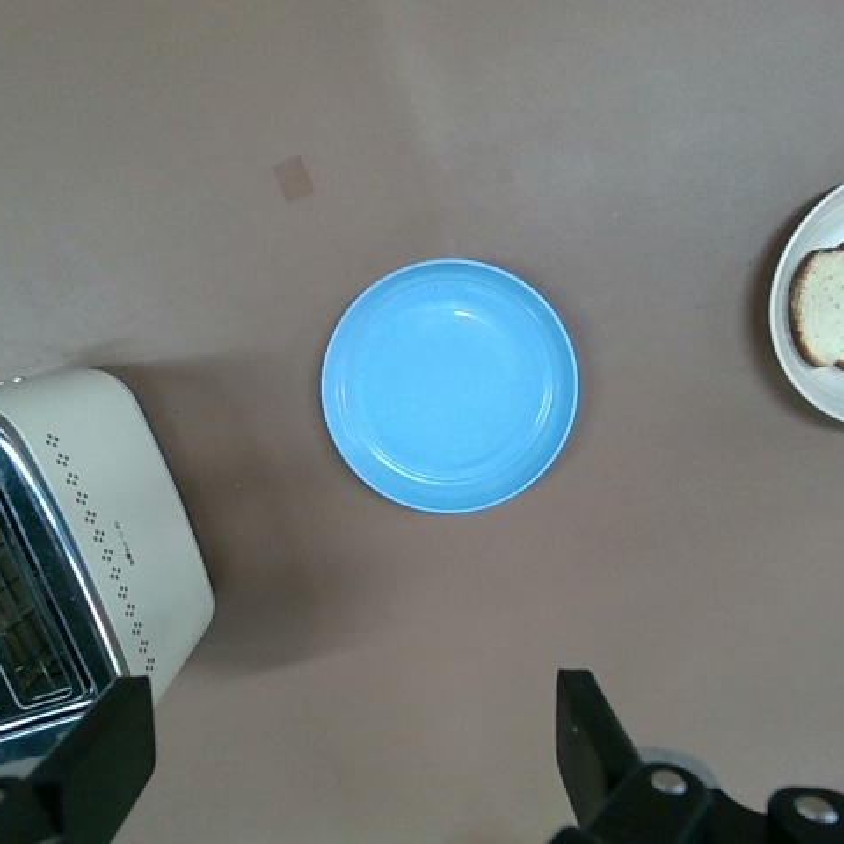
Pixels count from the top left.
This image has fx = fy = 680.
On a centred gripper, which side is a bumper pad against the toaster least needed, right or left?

Right.

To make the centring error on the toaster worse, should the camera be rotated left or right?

Right.

